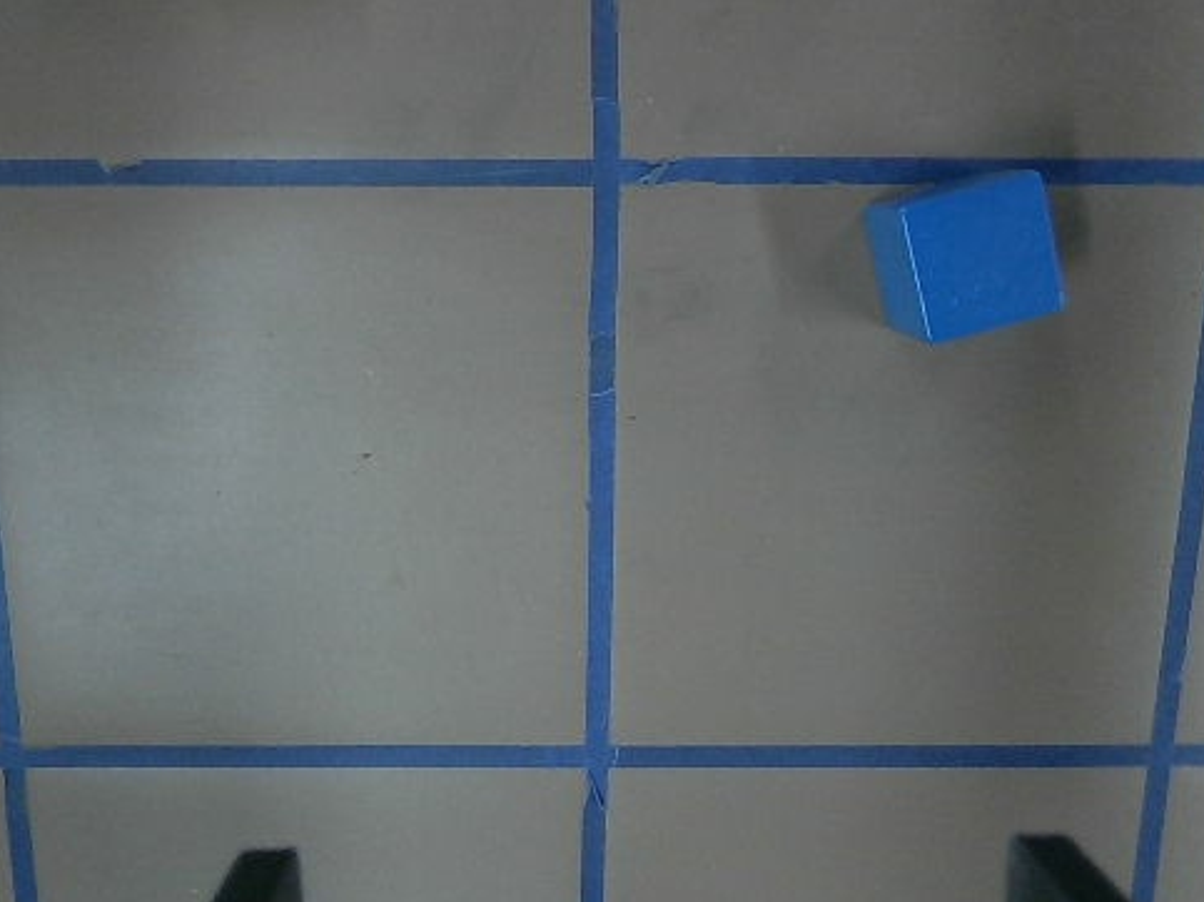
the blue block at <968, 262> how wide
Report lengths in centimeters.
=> 6.1
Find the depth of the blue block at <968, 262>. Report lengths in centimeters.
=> 39.5
